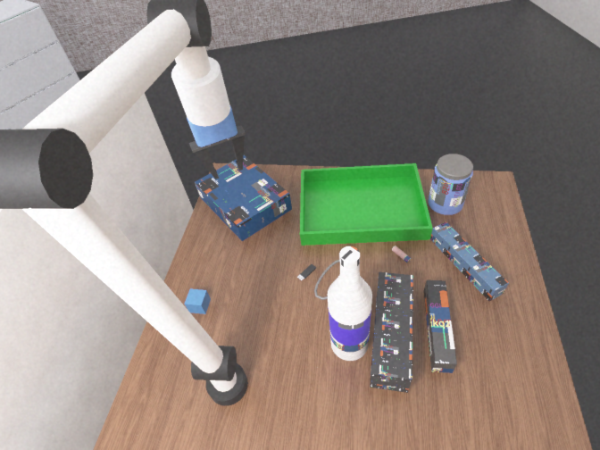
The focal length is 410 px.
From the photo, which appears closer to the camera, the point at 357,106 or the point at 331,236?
the point at 331,236

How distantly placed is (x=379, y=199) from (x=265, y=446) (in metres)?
0.644

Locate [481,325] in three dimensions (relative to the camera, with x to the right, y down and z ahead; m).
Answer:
(0.374, 0.206, 0.833)

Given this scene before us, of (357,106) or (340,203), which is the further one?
(357,106)

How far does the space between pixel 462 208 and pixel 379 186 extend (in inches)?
8.70

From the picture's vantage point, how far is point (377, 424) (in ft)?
2.396

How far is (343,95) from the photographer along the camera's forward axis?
270.2cm

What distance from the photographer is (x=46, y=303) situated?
0.808 m

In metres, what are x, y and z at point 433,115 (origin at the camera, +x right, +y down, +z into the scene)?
(0.816, -0.665, 2.477)

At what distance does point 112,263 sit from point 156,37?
24.8 centimetres

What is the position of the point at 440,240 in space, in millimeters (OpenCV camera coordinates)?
(328, 36, 946)

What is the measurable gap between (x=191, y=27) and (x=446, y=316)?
669mm

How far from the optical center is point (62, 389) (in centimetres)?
86.0

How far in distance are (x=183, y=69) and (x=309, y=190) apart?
0.606 meters

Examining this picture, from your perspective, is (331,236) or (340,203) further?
(340,203)

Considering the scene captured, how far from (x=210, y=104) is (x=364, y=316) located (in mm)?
418

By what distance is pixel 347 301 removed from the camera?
660 millimetres

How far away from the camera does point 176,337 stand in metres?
0.544

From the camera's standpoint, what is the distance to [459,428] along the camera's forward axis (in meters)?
0.713

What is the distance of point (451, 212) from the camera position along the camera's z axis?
102.0 centimetres

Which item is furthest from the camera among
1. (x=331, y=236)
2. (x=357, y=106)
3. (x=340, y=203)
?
(x=357, y=106)

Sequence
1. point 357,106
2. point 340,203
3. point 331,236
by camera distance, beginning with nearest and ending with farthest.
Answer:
point 331,236
point 340,203
point 357,106

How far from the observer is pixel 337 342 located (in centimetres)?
76.8
